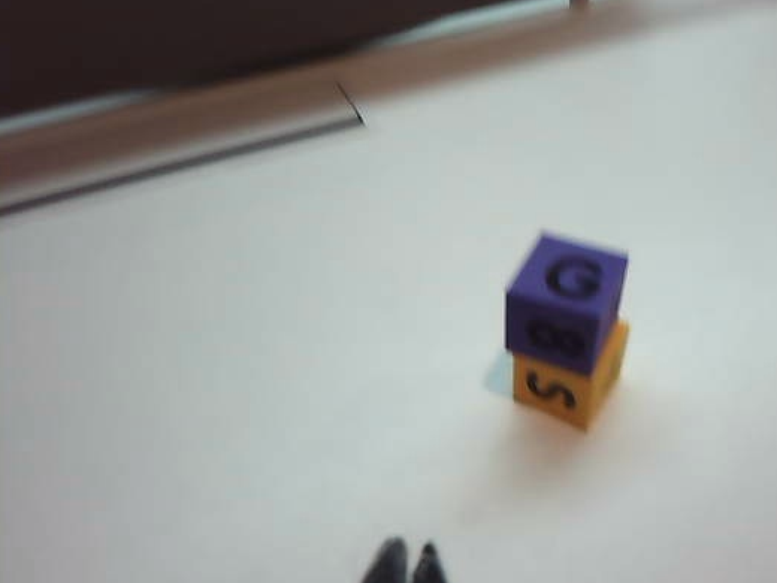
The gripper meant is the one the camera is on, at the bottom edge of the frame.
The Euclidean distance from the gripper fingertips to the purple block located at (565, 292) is 0.26 meters.
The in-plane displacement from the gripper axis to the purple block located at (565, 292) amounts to 0.05 meters to the right and 0.08 meters down.
